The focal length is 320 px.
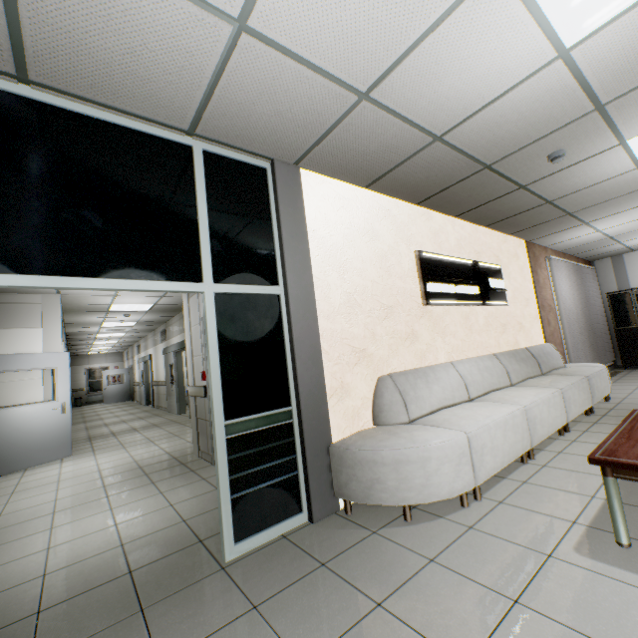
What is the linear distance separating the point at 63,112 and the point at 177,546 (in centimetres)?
331

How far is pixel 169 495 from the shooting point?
12.0 ft

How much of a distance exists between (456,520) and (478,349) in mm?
2987

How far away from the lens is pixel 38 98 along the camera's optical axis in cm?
207

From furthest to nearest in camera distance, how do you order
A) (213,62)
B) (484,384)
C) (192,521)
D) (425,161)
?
(484,384) > (425,161) > (192,521) > (213,62)

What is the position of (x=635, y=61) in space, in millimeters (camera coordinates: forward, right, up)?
(2400, 2382, 1939)

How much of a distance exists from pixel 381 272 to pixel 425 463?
2111mm

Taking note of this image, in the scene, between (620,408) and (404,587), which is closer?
(404,587)

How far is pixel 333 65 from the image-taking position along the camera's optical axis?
214 cm

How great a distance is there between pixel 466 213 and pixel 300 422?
412 cm

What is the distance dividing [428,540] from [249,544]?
4.30 ft

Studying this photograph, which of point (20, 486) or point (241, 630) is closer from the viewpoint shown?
point (241, 630)

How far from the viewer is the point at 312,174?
11.0 ft

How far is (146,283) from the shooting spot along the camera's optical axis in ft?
7.45

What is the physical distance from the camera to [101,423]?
10859 mm

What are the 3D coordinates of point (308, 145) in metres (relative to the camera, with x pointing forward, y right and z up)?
(2.91, -0.10, 1.59)

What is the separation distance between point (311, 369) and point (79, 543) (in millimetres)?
2542

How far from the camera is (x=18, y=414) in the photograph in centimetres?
562

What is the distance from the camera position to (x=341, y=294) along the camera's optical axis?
333 cm

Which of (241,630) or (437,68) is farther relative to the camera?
(437,68)

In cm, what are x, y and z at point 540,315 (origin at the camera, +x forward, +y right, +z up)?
(659, 458, 7)

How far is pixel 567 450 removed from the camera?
362 centimetres

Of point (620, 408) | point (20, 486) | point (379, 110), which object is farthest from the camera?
point (620, 408)
